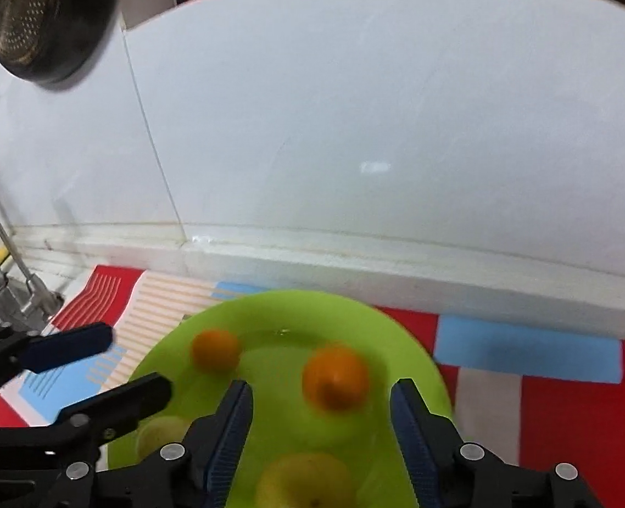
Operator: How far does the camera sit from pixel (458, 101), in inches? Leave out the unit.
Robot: 6.6
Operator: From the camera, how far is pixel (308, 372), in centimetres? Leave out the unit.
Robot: 19.6
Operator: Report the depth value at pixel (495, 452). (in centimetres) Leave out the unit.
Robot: 15.7
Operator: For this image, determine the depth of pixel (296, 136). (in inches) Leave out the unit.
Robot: 8.5
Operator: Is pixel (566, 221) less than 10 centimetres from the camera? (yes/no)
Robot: No
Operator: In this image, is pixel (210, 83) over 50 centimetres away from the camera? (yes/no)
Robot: No
